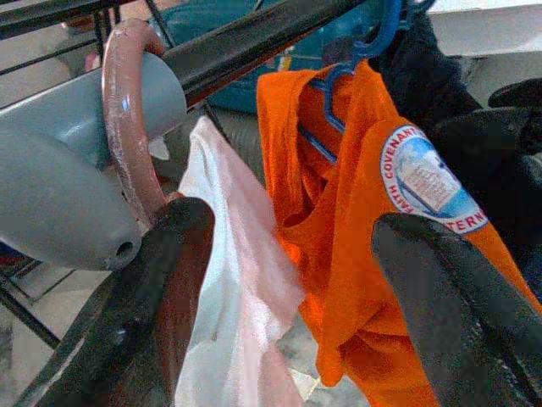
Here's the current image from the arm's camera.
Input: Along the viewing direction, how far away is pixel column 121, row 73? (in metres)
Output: 0.077
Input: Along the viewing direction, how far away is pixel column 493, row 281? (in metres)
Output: 0.064
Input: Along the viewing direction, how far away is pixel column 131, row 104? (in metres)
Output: 0.073
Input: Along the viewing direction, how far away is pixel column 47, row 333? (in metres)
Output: 0.578
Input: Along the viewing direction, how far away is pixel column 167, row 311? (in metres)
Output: 0.064
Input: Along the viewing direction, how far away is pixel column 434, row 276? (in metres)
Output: 0.072
